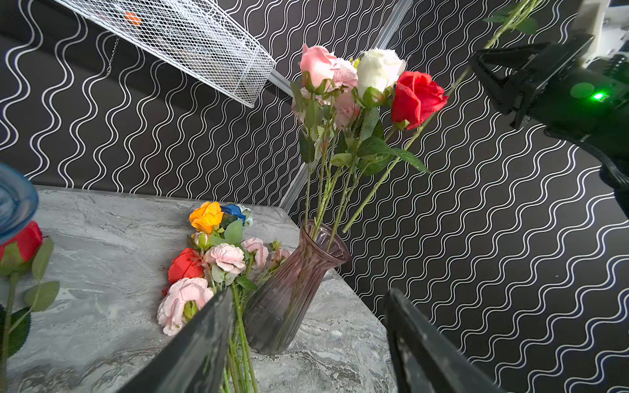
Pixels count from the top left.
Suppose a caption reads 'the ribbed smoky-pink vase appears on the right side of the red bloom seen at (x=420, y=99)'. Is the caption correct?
No.
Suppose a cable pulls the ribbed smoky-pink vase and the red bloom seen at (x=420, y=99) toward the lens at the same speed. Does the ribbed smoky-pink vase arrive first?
No.
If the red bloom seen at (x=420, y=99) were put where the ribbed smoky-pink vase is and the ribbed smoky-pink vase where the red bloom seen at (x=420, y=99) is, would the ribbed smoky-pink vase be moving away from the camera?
No.
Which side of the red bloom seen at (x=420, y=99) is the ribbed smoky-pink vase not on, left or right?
Right.
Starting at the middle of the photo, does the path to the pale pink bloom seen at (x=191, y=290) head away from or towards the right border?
Away from.
